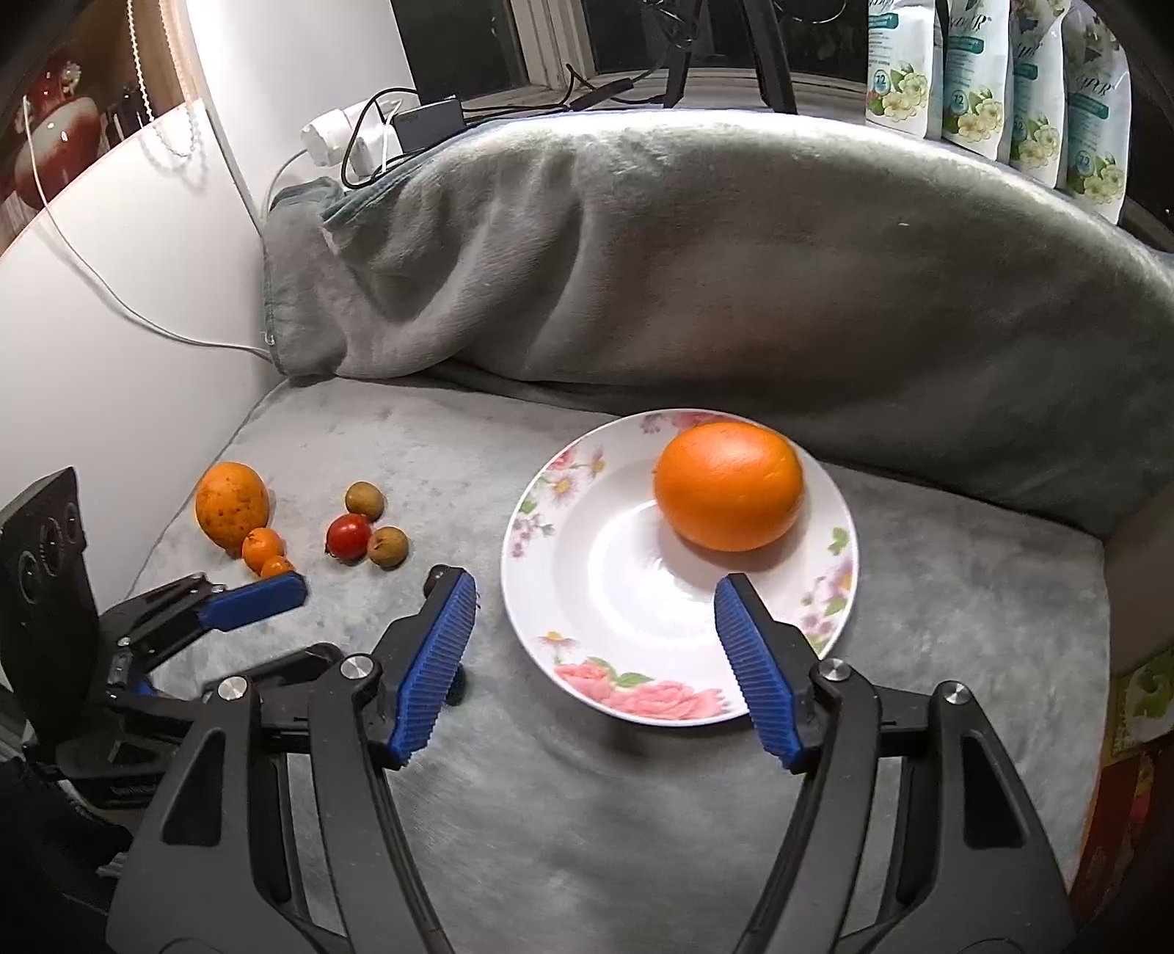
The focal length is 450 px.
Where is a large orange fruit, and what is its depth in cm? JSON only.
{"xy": [727, 481], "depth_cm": 19.6}
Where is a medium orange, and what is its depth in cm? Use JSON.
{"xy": [263, 541], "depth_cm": 27.6}
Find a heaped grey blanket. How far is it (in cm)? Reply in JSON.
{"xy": [899, 303], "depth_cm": 17.0}
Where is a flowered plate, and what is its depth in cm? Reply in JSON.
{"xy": [609, 601], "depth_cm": 23.0}
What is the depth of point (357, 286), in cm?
35.5
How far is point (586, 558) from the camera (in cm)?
24.5
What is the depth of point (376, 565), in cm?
27.4
